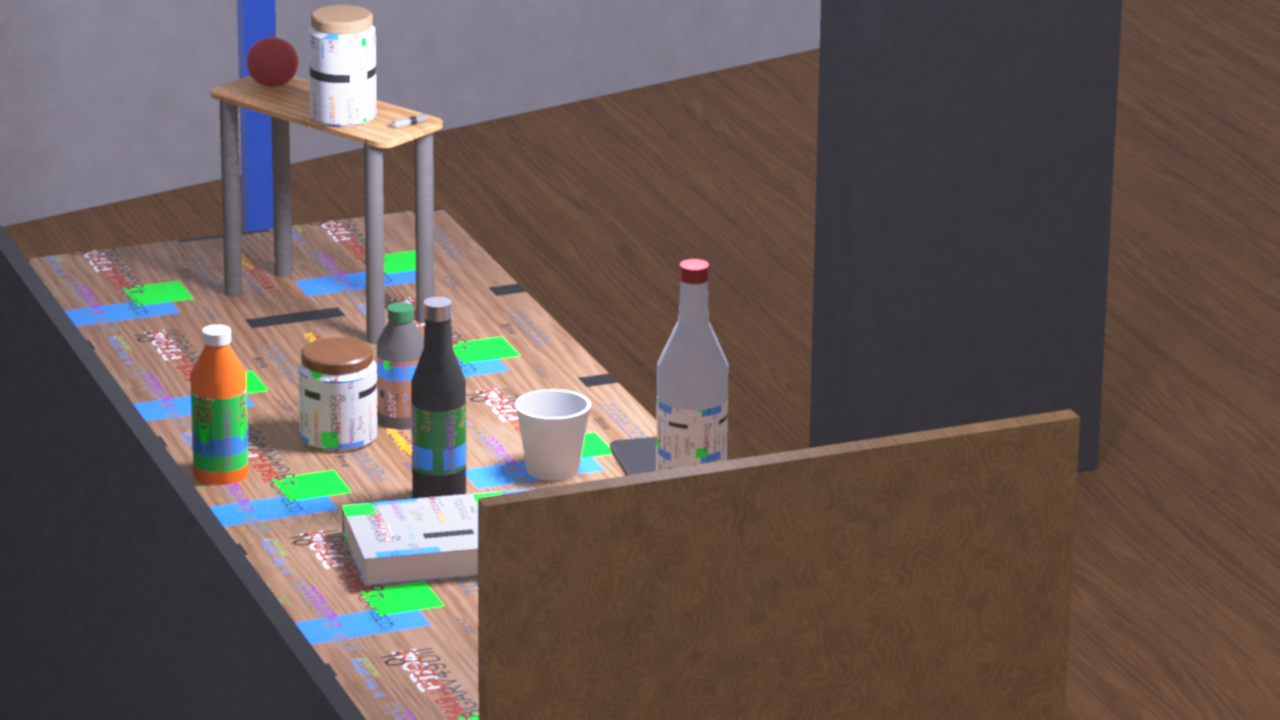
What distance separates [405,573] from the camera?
15.283 ft

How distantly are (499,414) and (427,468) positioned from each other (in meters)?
0.278

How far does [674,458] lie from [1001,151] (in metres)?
2.268

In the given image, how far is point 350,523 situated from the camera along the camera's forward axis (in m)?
4.721

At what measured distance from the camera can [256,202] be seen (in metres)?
6.497

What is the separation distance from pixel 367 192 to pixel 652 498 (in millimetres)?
1371

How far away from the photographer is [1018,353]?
7052 mm

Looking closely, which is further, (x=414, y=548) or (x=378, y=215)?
(x=378, y=215)

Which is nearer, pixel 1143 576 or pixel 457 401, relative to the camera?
pixel 457 401

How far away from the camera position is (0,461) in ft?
16.978

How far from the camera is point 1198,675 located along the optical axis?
649.5cm

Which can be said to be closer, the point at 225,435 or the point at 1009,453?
the point at 1009,453

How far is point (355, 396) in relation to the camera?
4.954 metres

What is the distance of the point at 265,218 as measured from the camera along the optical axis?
6512 millimetres

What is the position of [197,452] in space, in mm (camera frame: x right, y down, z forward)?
(-488, 102, 4888)

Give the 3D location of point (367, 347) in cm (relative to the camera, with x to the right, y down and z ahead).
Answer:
(-30.6, -1.4, 498.1)

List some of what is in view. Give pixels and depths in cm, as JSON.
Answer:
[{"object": "book", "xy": [414, 538], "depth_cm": 468.7}, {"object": "bottle", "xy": [397, 366], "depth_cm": 501.1}]

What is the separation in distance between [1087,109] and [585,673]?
314.4 centimetres
